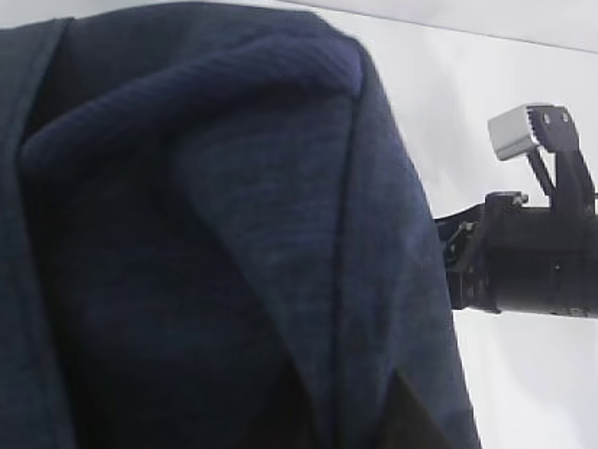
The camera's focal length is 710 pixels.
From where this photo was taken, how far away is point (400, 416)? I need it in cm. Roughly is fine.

Around 9 cm

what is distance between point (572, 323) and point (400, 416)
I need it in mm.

Around 600 mm

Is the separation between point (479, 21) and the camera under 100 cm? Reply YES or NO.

YES

